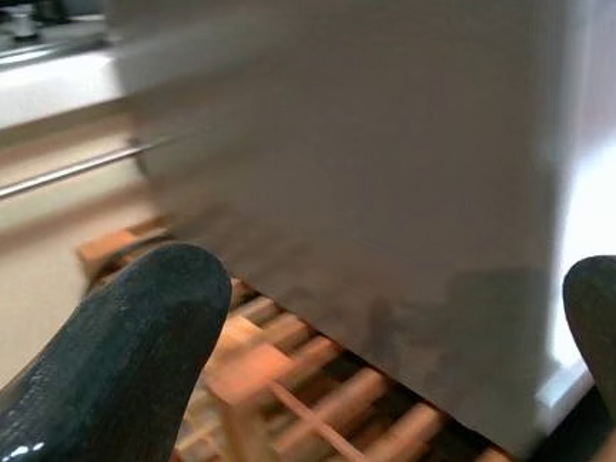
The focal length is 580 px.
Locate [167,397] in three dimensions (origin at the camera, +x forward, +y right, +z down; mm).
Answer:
(79, -18, 22)

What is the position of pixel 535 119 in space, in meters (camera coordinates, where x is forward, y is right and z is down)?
(0.222, 0.090, -0.044)

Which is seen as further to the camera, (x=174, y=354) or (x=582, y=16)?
(x=582, y=16)

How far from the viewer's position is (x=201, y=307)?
3.56 inches

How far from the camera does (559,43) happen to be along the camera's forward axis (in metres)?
0.203

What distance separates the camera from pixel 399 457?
0.326 meters

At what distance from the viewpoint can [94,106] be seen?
0.529m

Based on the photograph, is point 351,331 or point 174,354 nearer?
point 174,354

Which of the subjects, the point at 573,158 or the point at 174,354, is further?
the point at 573,158

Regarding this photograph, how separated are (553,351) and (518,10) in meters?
0.168

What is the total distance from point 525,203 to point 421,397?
176 mm

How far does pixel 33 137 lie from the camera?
20.01 inches

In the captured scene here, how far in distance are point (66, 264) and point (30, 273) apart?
0.031 meters

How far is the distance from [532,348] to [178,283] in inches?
9.46

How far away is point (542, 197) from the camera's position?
0.237 m

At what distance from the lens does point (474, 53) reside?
0.228 meters

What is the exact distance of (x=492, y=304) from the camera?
285 mm
